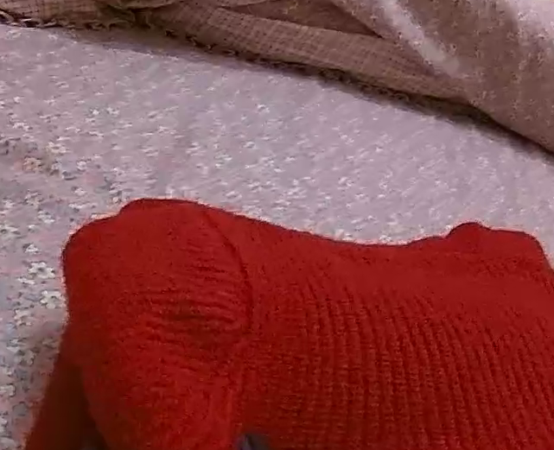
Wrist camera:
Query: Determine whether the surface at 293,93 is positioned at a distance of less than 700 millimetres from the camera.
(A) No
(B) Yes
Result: B
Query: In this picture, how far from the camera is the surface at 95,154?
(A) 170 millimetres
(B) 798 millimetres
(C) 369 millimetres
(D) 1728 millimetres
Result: C
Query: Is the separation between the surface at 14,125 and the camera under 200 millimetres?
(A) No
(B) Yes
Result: A
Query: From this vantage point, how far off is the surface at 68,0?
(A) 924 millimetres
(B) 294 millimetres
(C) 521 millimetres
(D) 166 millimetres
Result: C
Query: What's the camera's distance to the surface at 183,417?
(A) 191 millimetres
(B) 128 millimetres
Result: B
